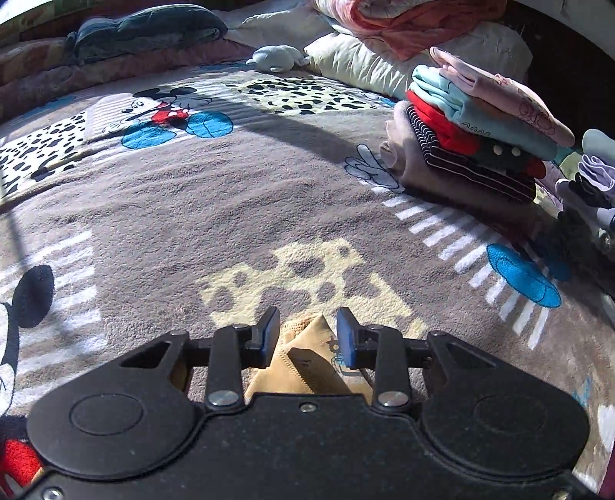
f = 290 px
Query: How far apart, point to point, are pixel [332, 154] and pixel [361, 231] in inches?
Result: 6.1 inches
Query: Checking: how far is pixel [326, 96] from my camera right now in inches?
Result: 23.7 inches
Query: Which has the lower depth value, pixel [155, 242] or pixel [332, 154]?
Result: pixel [155, 242]
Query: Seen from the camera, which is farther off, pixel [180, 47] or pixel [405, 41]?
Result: pixel [180, 47]
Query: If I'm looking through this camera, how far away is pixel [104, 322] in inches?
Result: 6.4 inches
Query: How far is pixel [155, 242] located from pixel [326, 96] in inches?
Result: 21.3 inches
